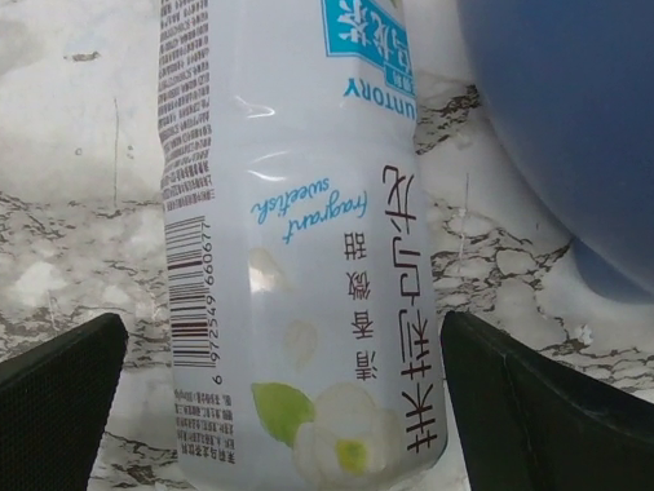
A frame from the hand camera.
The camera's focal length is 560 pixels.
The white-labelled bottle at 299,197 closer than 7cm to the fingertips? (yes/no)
Yes.
